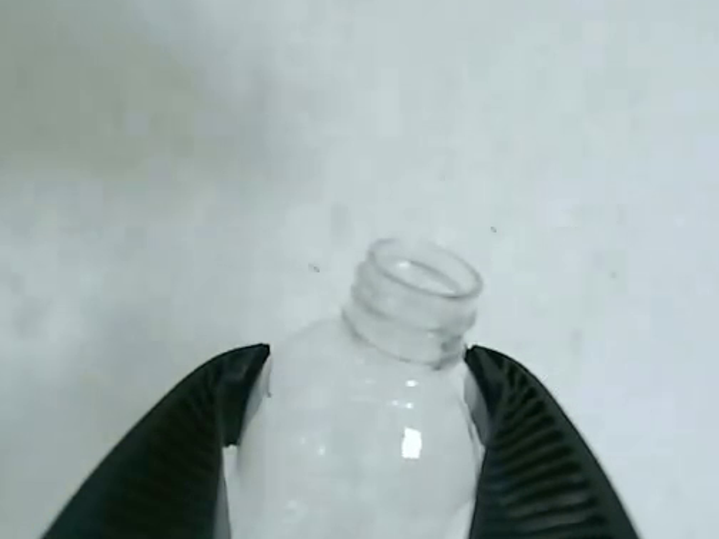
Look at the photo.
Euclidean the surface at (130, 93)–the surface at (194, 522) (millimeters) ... 129
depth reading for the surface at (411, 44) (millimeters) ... 186
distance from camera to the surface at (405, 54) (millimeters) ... 187
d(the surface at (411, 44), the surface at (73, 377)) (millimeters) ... 137
